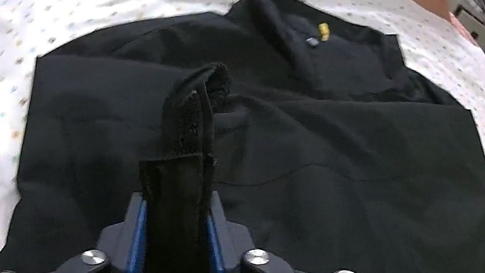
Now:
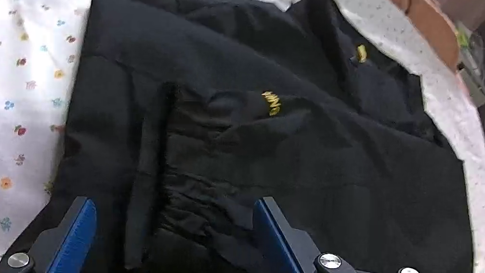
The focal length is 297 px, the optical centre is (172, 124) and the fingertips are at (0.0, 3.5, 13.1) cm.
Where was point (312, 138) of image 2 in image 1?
[256, 139]
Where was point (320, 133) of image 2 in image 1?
[265, 132]
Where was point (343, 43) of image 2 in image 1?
[297, 28]
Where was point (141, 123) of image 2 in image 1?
[74, 162]
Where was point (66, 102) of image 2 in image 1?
[18, 159]
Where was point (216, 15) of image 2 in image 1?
[138, 47]
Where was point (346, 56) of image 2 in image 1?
[299, 40]
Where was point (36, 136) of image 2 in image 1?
[1, 189]
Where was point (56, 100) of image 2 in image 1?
[14, 157]
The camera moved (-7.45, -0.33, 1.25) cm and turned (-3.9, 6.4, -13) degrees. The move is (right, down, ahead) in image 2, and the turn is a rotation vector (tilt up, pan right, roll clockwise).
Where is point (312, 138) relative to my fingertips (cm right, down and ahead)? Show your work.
In image 1: (256, 139)
Lens distortion: too large to triangulate
Estimated depth ≈ 21.1 cm
Right of the camera ≈ 10.8 cm
Down from the camera ≈ 1.1 cm
Offset = (right, down, depth) − fingertips = (10.8, 1.1, 21.1) − (0.0, 3.5, 13.1) = (10.8, -2.4, 8.0) cm
Would the fingertips close on that exact spot? no
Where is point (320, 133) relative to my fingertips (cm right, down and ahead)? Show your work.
In image 1: (265, 132)
Lens distortion: too large to triangulate
Estimated depth ≈ 21.8 cm
Right of the camera ≈ 12.0 cm
Down from the camera ≈ 0.7 cm
Offset = (right, down, depth) − fingertips = (12.0, 0.7, 21.8) − (0.0, 3.5, 13.1) = (12.0, -2.8, 8.7) cm
Would the fingertips close on that exact spot? no
